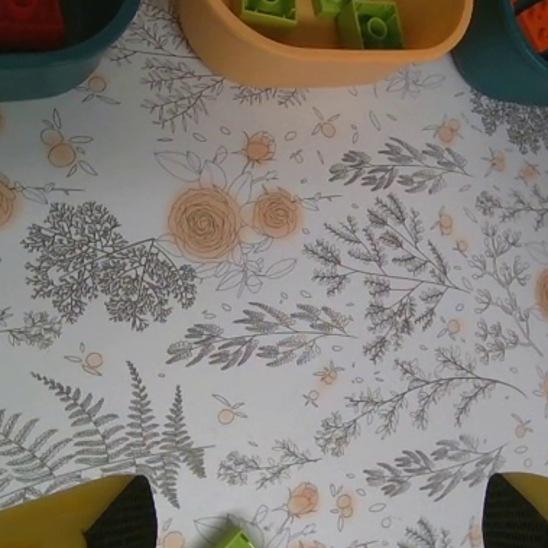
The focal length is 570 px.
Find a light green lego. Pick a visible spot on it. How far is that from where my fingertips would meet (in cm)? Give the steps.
Where the fingertips would meet: at (319, 500), depth ≈ 9.4 cm
Light green lego: at (369, 22), depth ≈ 33.2 cm
Forward = object depth - fingertip depth = 33.2 - 9.4 = 23.8 cm
Right of the fingertips ≈ 3.4 cm
Down from the fingertips ≈ -19.6 cm
Straight-line distance = √(forward² + right² + down²) = √(23.8² + 3.4² + (-19.6)²) = 31.0 cm
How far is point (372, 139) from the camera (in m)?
0.354
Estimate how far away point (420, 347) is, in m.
0.354
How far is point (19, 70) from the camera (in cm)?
21.5
